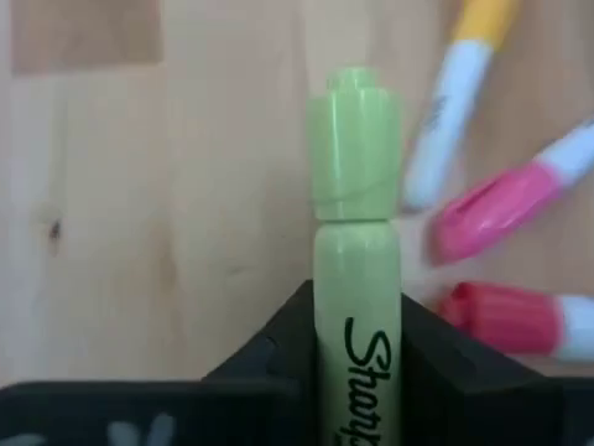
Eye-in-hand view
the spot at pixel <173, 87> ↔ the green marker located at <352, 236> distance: 8.1 centimeters
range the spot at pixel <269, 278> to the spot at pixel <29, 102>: 9.0 centimeters
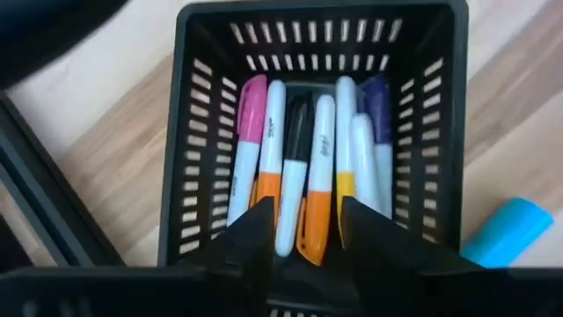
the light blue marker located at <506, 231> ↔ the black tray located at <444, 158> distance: 6.0 centimeters
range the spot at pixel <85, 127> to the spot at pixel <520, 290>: 22.5 centimeters
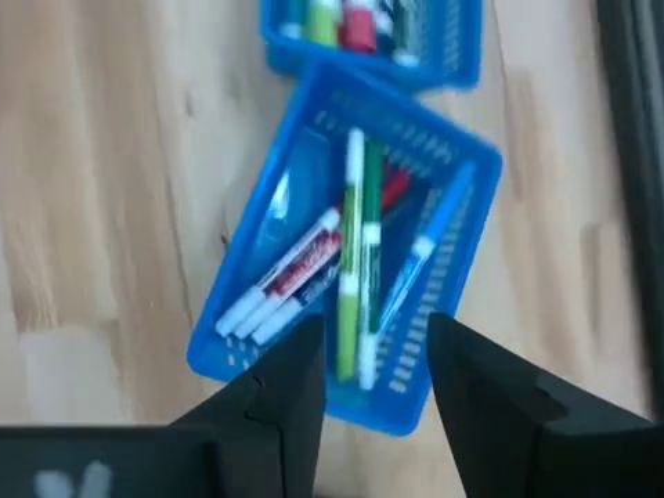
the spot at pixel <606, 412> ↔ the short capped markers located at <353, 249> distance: 18.7 centimeters
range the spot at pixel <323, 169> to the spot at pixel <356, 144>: 2.8 centimeters
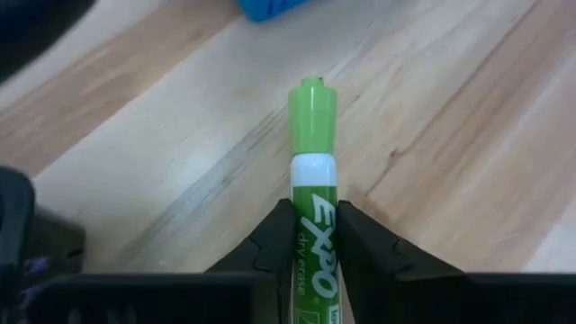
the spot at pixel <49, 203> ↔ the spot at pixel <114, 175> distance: 2.6 centimeters
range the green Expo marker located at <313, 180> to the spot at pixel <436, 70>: 9.6 centimeters
